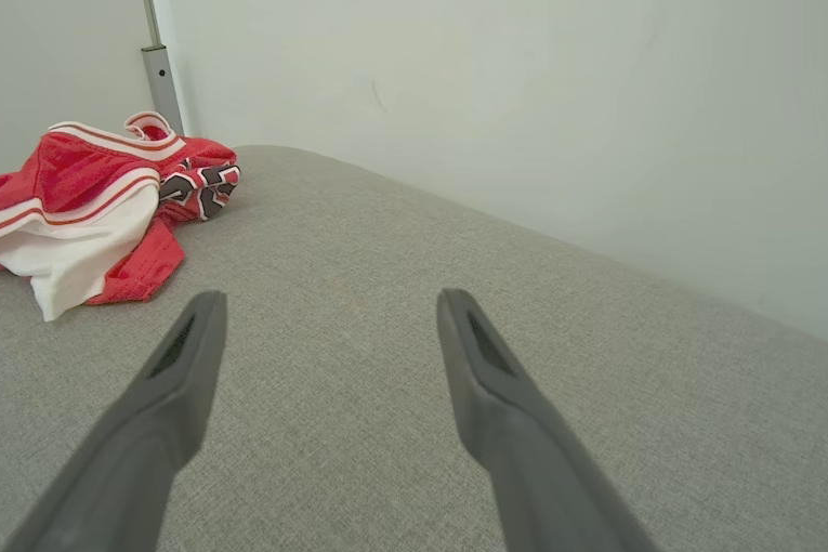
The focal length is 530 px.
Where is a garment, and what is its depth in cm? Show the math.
Location: (69, 220)
Opposite edges: (34, 150), (175, 265)
Apparent size = sqrt((175 - 34)^2 + (265 - 150)^2) = 182 px
Physical size ≈ 11.4 cm
Distance = focal length * physical size / apparent size = 530 * 11.4 / 182 = 33.2 cm
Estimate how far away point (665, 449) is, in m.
0.210
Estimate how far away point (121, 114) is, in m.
0.956
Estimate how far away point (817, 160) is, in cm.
36.2
